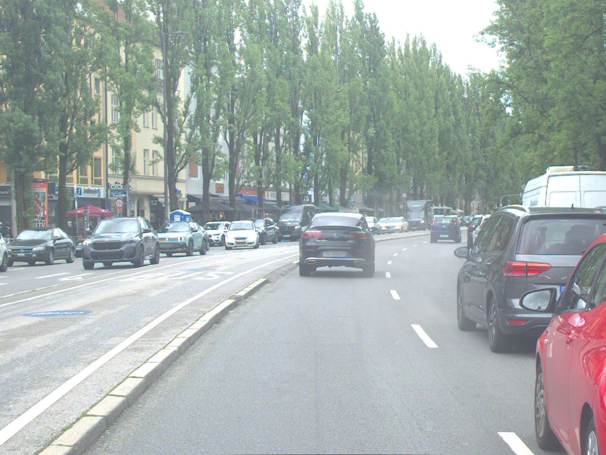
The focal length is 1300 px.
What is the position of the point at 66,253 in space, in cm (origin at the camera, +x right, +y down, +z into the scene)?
(-869, 95, 4788)

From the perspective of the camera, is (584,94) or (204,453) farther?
(584,94)

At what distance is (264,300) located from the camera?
2258 centimetres

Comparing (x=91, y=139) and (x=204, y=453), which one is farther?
(x=91, y=139)

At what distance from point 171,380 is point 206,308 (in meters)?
7.72

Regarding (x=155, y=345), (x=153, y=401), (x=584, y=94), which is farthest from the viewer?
(x=584, y=94)

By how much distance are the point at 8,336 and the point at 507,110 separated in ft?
189

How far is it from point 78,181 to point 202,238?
63.2 feet

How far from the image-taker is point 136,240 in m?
40.7

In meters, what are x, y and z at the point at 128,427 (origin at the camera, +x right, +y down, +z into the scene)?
(-1.23, 1.40, 9.20)

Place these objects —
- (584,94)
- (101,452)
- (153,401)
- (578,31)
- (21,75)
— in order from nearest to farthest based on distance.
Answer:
(101,452), (153,401), (578,31), (584,94), (21,75)

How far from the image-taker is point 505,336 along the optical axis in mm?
13955

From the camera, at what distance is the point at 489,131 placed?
70.5m

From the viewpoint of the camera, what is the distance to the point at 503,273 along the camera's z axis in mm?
13550

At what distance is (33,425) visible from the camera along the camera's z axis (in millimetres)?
8605

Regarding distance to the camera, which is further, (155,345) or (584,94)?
(584,94)

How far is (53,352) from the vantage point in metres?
13.4

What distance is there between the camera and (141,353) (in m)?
13.1

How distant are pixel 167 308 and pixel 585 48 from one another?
24.8 meters

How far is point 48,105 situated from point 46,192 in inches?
178

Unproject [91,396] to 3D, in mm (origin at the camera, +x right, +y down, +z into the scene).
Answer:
(-1629, 1286, 10009)

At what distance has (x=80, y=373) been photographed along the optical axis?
1141 cm

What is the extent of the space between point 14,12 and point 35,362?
6019 cm
